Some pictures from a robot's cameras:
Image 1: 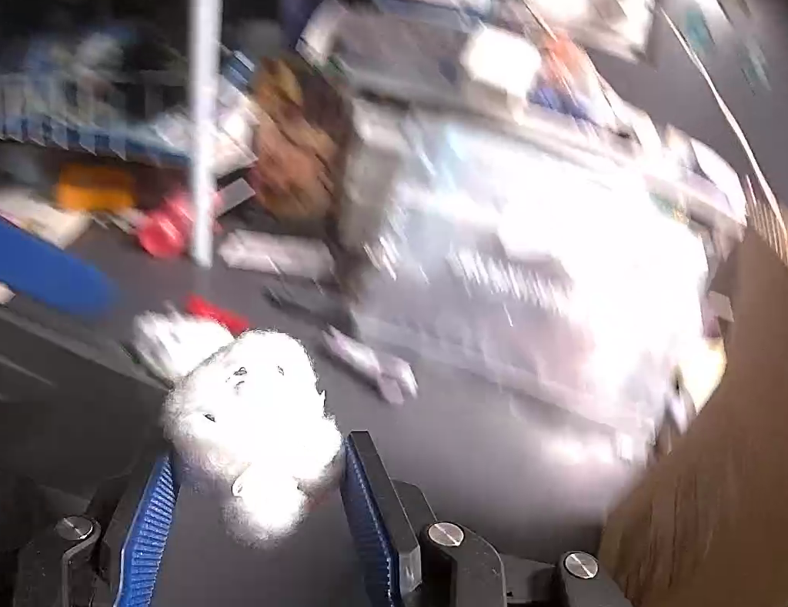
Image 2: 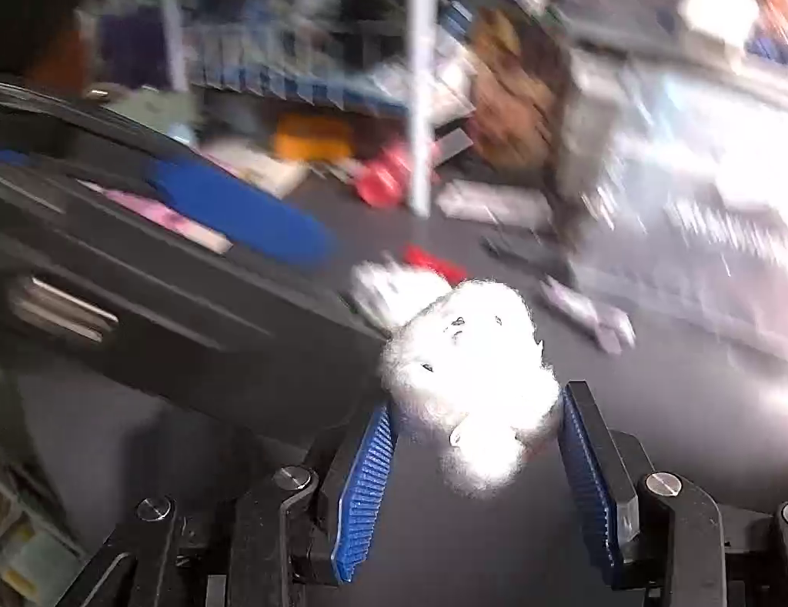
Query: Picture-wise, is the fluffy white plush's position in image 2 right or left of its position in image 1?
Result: right
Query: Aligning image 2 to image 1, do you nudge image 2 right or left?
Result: left
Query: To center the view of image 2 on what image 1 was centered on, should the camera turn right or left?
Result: right
